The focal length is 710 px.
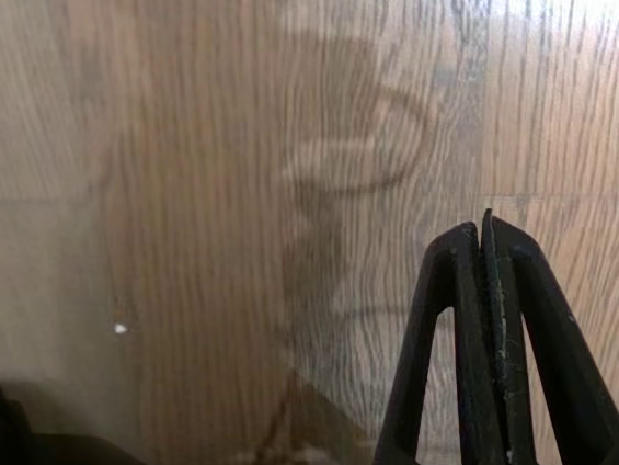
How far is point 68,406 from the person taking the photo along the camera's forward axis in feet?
1.778

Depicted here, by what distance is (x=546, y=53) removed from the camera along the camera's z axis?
40.7 centimetres

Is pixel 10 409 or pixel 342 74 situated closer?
pixel 342 74

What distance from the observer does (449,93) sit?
16.67 inches

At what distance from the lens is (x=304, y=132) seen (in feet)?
1.456

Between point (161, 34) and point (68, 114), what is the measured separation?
78mm

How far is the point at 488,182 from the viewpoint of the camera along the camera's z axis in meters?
0.440

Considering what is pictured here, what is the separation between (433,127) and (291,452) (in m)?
0.266

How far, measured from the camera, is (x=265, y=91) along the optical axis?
43.9 centimetres

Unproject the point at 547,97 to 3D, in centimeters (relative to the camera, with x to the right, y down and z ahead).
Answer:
(14.4, -8.3, 41.6)

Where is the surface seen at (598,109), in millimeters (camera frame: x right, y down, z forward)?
(176, -77, 415)

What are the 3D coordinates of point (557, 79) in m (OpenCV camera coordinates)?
(0.148, -0.093, 0.412)

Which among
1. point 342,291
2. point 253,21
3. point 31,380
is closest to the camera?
point 253,21

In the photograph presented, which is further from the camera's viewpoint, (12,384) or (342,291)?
(12,384)

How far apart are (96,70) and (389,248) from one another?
20.5cm

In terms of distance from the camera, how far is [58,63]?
45.0 centimetres

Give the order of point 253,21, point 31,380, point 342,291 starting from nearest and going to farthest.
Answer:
point 253,21
point 342,291
point 31,380

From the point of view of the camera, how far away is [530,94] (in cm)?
41.7

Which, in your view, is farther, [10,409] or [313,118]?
[10,409]

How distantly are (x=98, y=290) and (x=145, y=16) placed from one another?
18.3 cm

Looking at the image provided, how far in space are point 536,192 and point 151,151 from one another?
9.52 inches

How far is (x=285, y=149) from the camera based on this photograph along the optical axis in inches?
17.70

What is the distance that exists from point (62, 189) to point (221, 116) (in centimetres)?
11.5
